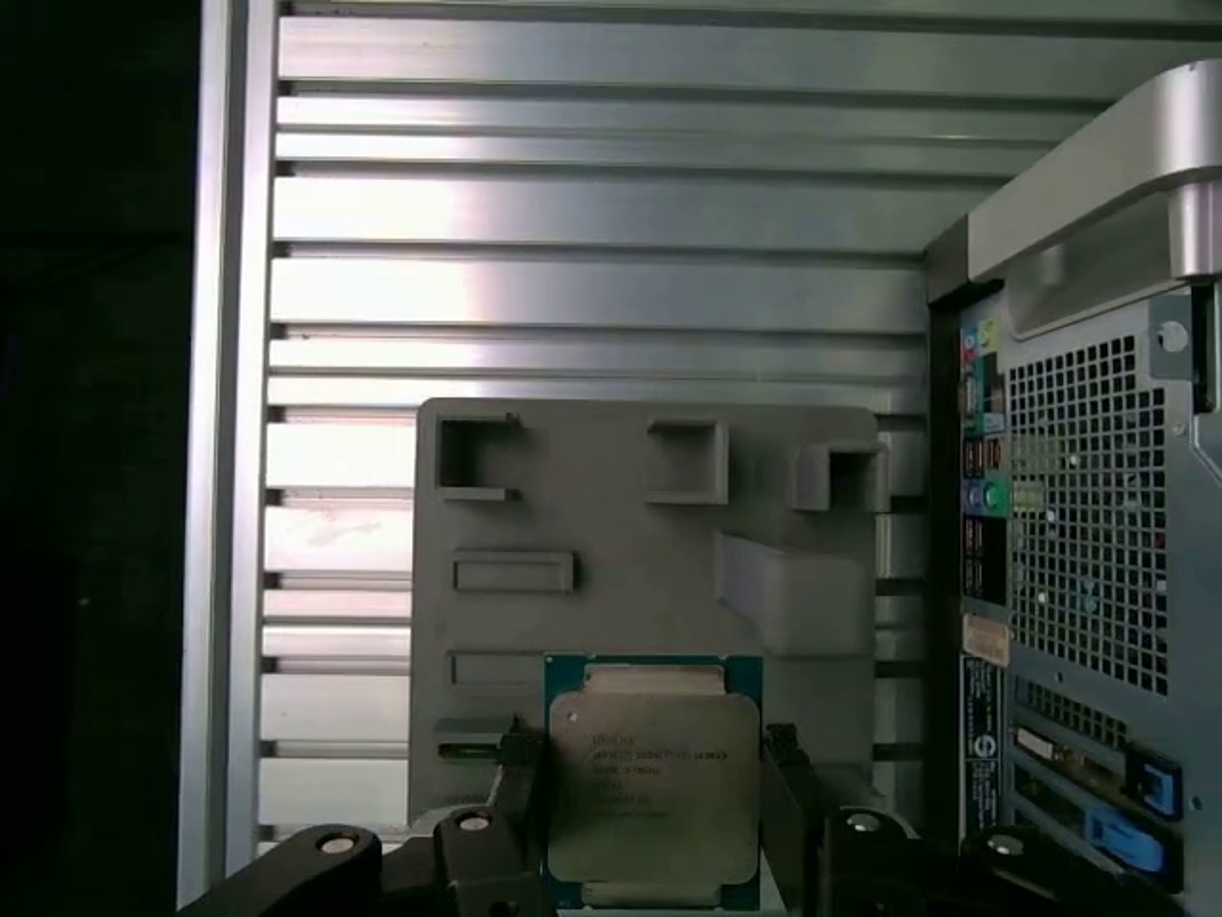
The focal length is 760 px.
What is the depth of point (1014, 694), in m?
0.320
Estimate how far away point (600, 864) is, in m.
0.150
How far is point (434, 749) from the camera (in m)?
0.352
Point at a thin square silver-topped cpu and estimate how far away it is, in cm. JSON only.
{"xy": [655, 816], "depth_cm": 15.1}
